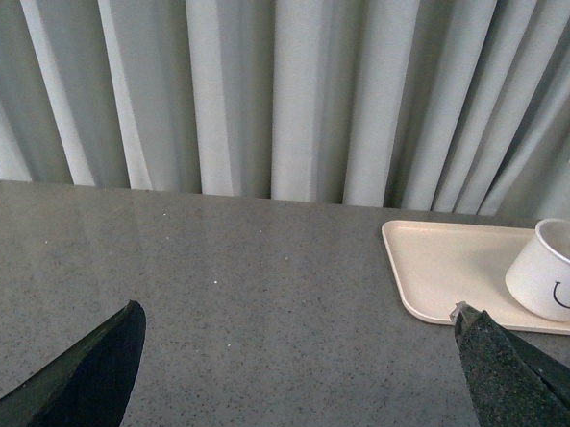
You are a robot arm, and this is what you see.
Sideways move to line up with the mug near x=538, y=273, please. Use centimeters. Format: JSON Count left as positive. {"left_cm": -28.7}
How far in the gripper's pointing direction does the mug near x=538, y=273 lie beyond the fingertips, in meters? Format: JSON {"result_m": 0.253}
